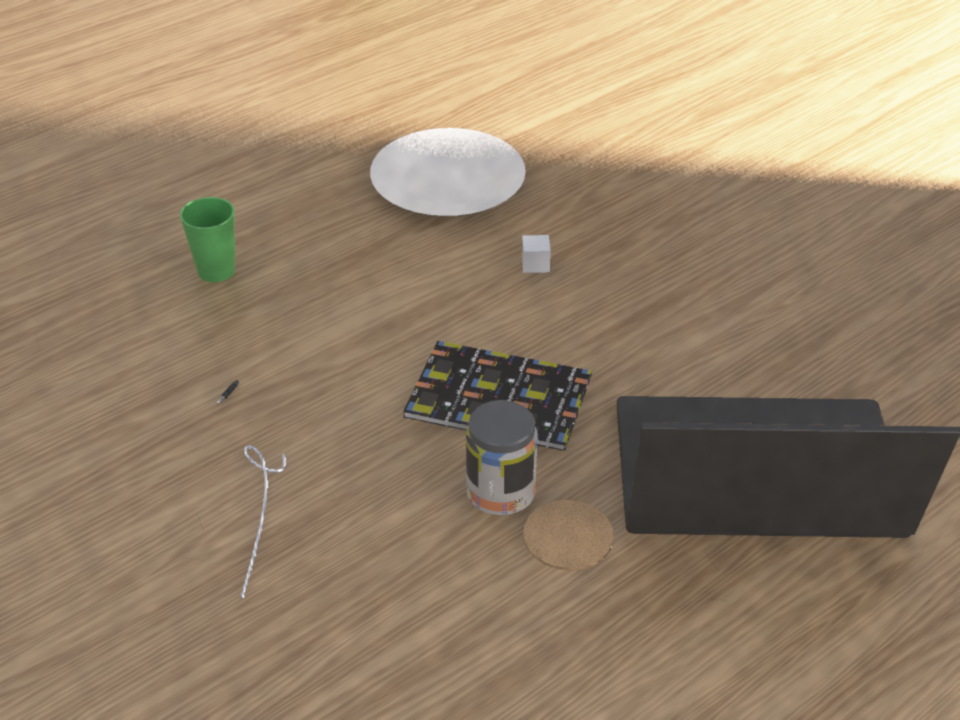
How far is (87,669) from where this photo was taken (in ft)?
4.71

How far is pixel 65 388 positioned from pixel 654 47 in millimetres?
1160

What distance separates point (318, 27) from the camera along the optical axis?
7.964 ft

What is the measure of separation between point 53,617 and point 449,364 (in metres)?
0.56

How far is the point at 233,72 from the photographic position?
2.31m

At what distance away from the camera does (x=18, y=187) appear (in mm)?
2070

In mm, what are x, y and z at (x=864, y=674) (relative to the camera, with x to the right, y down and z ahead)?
(386, 316, 1431)

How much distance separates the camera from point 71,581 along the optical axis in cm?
152.0

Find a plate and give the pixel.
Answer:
(447, 171)

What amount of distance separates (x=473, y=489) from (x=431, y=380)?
211 mm

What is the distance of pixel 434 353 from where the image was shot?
1.78 metres

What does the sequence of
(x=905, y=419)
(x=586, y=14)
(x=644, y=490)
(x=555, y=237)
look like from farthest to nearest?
(x=586, y=14), (x=555, y=237), (x=905, y=419), (x=644, y=490)

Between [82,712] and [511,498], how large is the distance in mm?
497

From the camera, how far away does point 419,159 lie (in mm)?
2118

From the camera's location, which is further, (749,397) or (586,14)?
(586,14)

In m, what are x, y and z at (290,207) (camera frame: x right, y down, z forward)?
(-0.271, -0.218, 2.033)

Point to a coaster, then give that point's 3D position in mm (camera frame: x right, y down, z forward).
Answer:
(568, 535), at (97, 193, 1564)

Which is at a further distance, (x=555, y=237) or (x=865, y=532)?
(x=555, y=237)

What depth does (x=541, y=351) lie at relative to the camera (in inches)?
70.86
